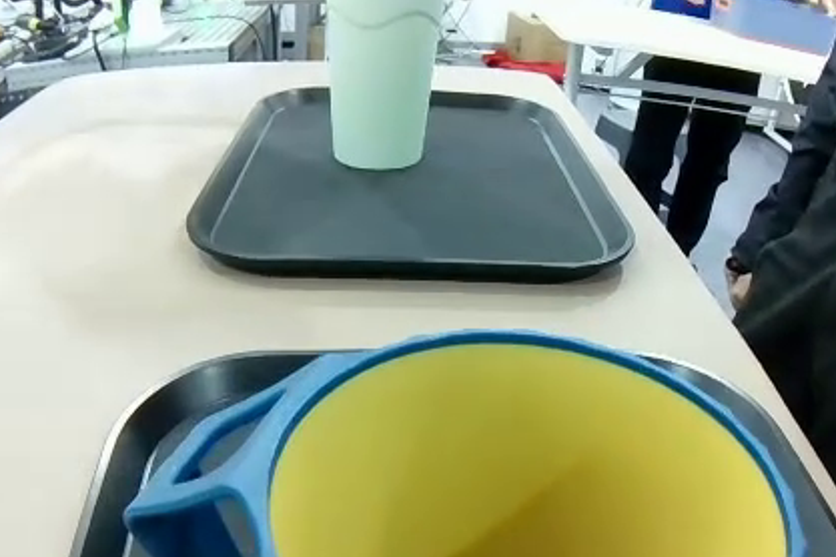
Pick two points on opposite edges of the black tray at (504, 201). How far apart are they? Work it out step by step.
True size ≈ 26.6 cm
Edge pixels: (210, 179), (607, 191)
Apparent size = √((607 - 210)² + (191 - 179)²) = 397 px
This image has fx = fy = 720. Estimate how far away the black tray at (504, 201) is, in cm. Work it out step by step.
Depth = focal length · true size / apparent size = 720 · 26.6 / 397 = 48.2 cm
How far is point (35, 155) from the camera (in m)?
0.516
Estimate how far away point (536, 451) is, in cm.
13.2
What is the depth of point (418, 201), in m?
0.463
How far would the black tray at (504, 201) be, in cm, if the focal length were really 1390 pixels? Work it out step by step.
Depth = focal length · true size / apparent size = 1390 · 26.6 / 397 = 93.1 cm
